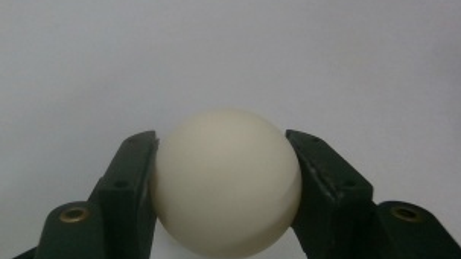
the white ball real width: 34 mm.
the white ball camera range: 69 mm.
